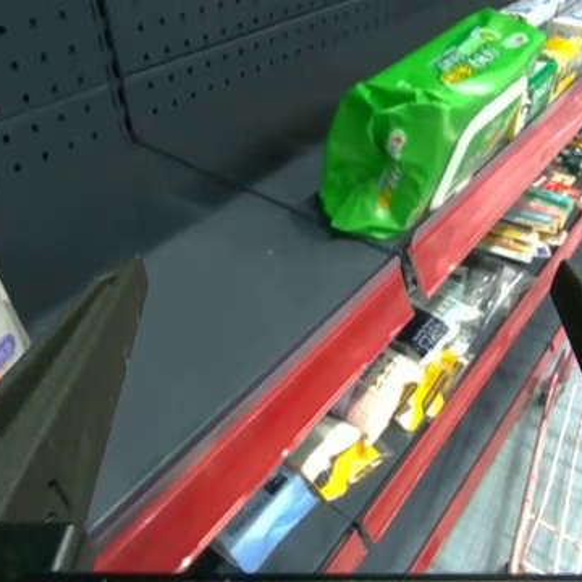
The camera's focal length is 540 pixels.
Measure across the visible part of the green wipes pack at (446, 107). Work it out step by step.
Actual span ≈ 19.9 cm
Opposite edges: (322, 201), (543, 35)
Span in the image = √((543 - 322)² + (201 - 35)²) = 276 px
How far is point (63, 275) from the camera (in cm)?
36.3
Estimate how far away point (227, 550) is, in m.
0.586
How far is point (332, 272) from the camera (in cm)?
34.8
